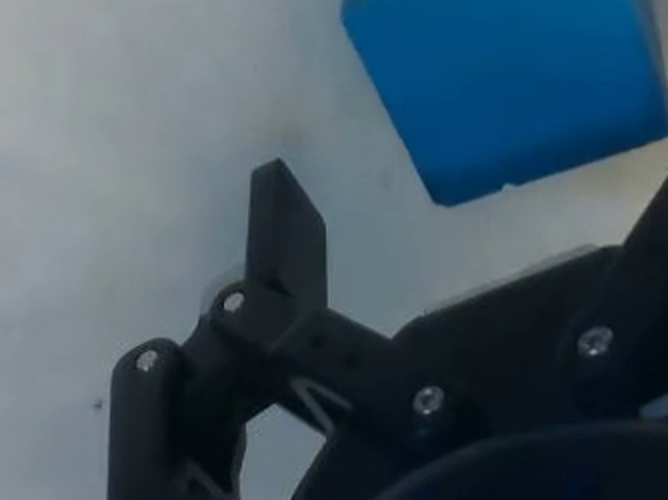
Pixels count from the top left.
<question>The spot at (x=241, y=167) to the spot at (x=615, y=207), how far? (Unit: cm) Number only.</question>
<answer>9.4</answer>
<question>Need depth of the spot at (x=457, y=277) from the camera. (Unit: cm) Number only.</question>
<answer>32.1</answer>
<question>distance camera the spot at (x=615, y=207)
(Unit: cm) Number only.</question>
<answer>30.2</answer>
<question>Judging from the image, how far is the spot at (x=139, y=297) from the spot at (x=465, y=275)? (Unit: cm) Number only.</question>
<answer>9.2</answer>
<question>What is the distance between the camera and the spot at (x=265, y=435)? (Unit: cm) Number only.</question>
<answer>36.8</answer>
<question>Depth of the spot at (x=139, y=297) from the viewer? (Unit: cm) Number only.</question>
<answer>34.1</answer>
